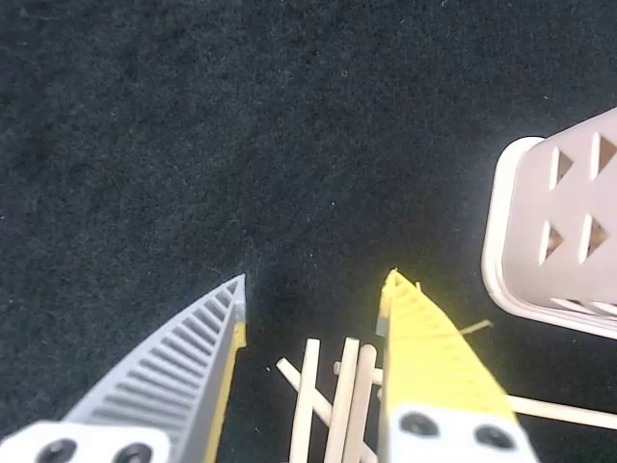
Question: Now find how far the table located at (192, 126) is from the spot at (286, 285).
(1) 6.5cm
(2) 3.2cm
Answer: 1

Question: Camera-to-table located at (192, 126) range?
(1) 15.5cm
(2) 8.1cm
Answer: 1

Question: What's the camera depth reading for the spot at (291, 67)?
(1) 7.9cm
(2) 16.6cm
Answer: 2

